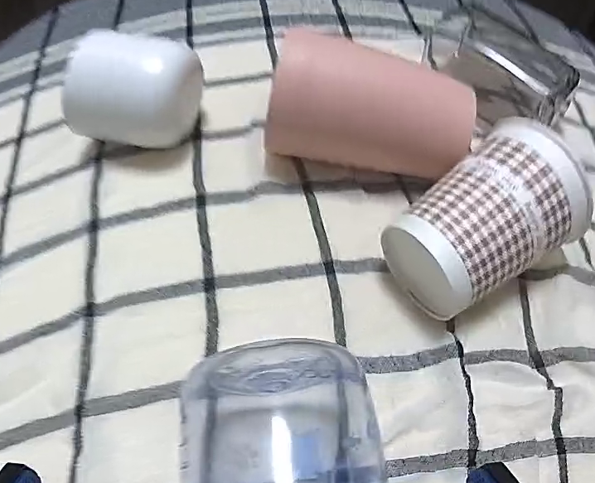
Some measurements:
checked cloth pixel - (111, 300)
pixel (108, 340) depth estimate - 224mm
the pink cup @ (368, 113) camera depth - 248mm
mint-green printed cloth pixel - Not in view
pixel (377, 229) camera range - 271mm
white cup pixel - (132, 99)
